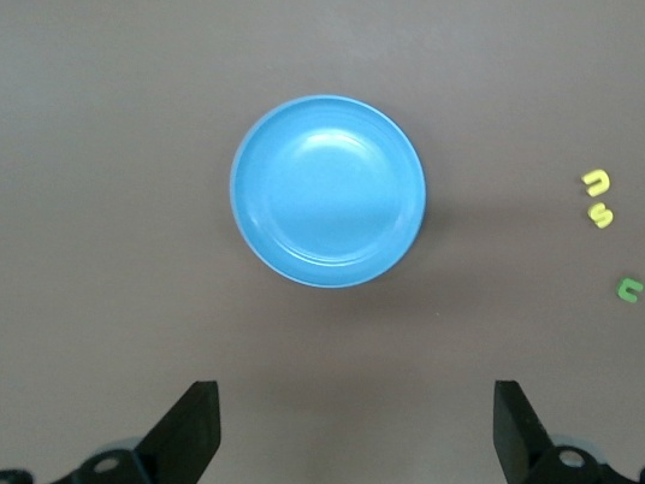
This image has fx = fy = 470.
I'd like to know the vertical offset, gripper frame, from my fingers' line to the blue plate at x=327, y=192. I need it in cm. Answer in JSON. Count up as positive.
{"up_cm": 6}
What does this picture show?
It shows a top-down view of a blue plate on a grey surface, with small yellow and green letter-like pieces to the right and two black gripper fingers at the bottom.
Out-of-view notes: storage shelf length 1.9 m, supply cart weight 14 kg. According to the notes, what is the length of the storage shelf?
The storage shelf is 1.9 m long.
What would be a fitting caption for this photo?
A round plate and a few small colourful pieces lie on a plain grey surface.
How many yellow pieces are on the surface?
There are two yellow pieces.
